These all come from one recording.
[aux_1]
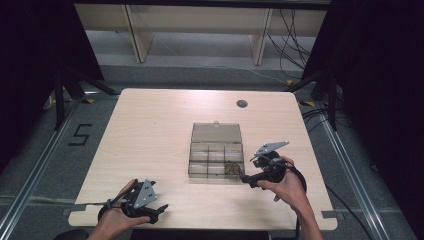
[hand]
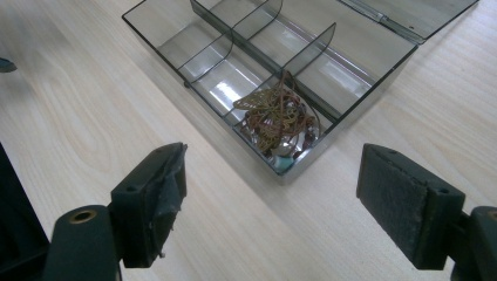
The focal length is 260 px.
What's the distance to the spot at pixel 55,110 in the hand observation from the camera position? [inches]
9.1

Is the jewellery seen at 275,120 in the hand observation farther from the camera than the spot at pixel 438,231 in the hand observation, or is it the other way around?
jewellery seen at 275,120 in the hand observation

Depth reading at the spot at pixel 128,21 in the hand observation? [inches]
7.8

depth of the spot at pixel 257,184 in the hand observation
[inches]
7.2

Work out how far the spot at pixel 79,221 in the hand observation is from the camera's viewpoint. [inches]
2.4

